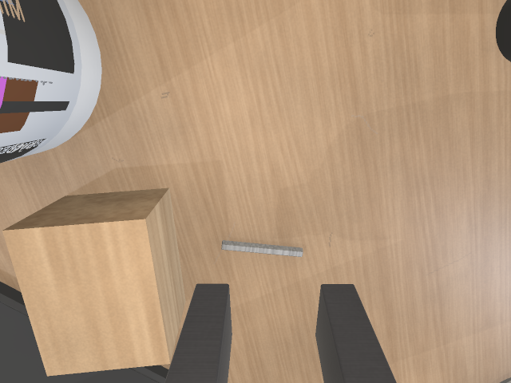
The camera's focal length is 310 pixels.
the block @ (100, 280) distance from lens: 9.3 cm
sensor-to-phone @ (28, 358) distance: 12.8 cm
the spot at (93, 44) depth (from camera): 10.2 cm
